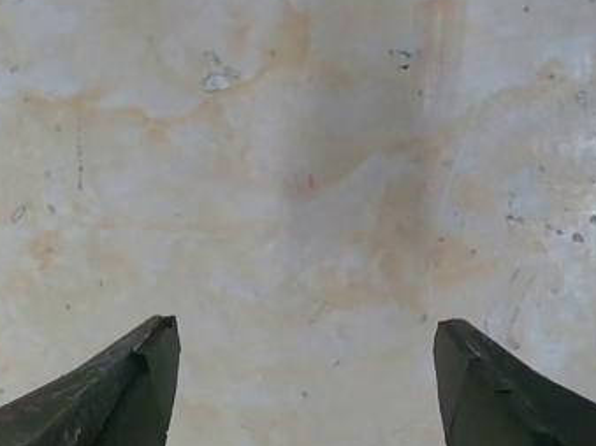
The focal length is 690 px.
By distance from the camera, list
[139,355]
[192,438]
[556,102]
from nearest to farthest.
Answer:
1. [139,355]
2. [556,102]
3. [192,438]

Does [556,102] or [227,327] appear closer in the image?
[556,102]

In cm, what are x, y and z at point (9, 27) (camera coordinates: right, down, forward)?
(-9.2, -6.3, 22.5)

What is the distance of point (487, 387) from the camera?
0.10m

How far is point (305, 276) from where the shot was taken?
229 millimetres

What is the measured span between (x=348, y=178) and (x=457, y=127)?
3.7 cm

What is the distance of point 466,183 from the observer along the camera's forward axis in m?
0.21

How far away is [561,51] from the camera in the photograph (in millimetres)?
197

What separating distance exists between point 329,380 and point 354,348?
0.049 feet

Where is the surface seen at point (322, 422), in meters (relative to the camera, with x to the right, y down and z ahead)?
(0.009, 0.070, 0.242)

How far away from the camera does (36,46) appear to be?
8.86 inches

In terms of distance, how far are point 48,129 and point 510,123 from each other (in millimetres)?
149

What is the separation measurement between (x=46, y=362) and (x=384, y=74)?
0.16 meters

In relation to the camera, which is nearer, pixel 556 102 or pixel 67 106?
pixel 556 102

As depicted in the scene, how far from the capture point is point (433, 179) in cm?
21.3

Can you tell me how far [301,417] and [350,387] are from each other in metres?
0.02

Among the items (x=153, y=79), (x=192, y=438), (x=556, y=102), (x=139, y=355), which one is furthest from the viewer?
(x=192, y=438)

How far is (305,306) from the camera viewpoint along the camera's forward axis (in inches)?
9.12

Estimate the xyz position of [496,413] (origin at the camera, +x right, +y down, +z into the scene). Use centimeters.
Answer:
(2.9, 2.8, 10.0)

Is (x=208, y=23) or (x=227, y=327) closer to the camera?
(x=208, y=23)

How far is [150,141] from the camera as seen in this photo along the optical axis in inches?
8.91

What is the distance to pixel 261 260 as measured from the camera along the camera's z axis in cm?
23.0
